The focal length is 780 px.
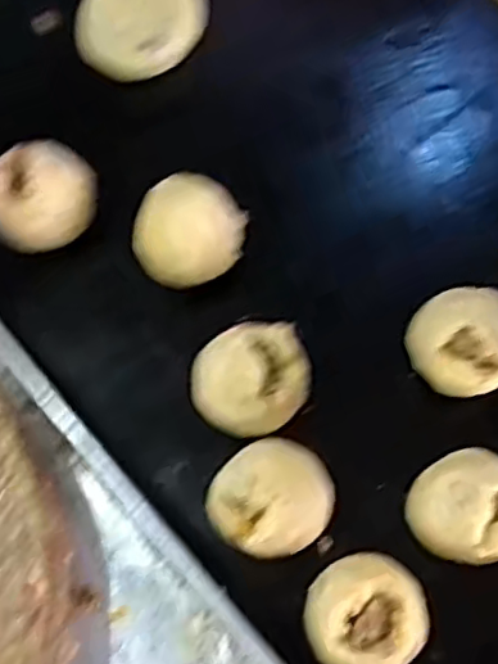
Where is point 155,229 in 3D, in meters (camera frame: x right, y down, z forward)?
(-0.068, -0.075, 0.583)

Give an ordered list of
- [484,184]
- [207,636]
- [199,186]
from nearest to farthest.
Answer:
[207,636] → [199,186] → [484,184]

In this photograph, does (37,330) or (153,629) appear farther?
(37,330)

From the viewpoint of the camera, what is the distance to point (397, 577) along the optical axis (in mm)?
498

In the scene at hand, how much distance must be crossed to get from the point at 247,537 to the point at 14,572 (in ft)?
0.495

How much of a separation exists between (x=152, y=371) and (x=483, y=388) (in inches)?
9.71

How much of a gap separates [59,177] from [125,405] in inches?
6.97

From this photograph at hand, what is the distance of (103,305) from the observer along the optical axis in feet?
2.101

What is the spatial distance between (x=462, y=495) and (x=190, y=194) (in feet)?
0.953

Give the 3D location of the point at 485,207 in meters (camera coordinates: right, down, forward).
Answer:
(0.197, -0.103, 0.661)

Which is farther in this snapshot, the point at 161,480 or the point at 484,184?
the point at 484,184

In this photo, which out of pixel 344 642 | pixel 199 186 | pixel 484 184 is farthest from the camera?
pixel 484 184

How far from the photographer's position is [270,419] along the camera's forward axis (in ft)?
1.768

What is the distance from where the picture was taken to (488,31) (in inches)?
27.27

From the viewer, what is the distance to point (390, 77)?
2.298 ft

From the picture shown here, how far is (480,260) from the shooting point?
2.198 ft

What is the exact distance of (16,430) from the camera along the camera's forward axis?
52.5 centimetres

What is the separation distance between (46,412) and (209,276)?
15.7 cm

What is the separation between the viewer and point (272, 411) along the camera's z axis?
1.766 feet

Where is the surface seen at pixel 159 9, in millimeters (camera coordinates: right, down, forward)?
(-74, -265, 674)

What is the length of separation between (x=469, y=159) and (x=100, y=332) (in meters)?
0.334

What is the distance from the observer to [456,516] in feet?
1.630

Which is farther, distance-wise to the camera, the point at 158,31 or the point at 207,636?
the point at 158,31
